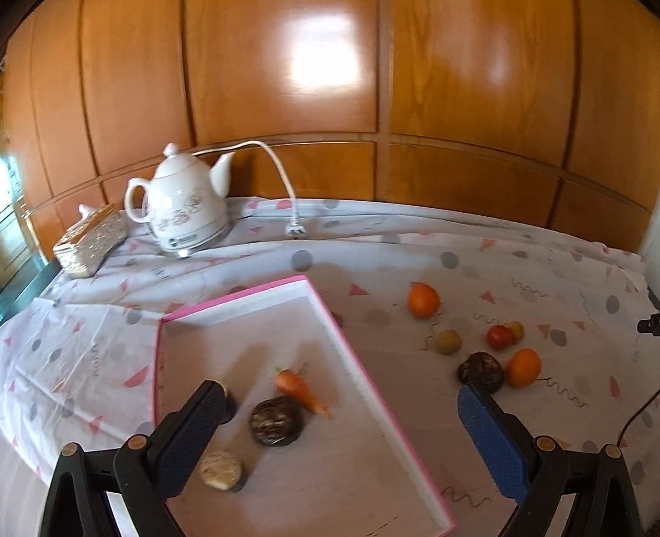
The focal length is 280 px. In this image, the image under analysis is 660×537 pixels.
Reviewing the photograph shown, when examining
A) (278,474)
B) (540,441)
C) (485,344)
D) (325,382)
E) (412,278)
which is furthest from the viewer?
(412,278)

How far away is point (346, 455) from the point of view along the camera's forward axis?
0.183m

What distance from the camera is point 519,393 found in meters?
0.218

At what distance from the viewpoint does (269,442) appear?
179 millimetres

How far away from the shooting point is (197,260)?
424mm

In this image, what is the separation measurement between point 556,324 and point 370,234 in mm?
331

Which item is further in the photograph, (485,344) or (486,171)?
(486,171)

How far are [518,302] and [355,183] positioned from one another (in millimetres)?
355

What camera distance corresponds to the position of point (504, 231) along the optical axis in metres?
0.472

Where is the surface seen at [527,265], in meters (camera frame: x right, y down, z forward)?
(0.325, -0.014, 0.380)

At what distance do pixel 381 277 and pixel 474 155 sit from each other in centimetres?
30.7

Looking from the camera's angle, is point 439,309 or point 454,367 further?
point 439,309

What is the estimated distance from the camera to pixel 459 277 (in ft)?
1.246

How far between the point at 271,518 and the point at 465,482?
155mm

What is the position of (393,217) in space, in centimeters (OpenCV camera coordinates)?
(11.5, -9.5, 49.5)

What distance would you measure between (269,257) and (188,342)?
0.530 ft

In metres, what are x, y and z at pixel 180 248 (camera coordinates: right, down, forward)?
(-0.267, -0.042, 0.452)

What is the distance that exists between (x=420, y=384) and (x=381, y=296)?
131 mm

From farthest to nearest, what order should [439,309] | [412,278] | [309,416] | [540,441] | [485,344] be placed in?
1. [412,278]
2. [439,309]
3. [485,344]
4. [309,416]
5. [540,441]

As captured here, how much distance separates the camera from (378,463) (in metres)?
0.175

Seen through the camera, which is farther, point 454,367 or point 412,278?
point 412,278

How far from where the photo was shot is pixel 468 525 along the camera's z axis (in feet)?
0.398

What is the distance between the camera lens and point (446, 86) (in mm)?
379
